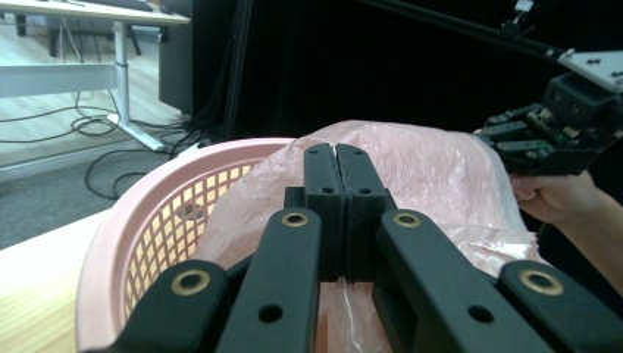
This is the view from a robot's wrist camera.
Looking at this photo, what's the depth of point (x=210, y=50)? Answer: Point (x=210, y=50) has a depth from the camera of 165.9 cm.
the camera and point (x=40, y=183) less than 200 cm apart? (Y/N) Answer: Y
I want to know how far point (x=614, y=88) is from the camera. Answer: Relative to the camera, point (x=614, y=88) sits at a depth of 22.1 cm.
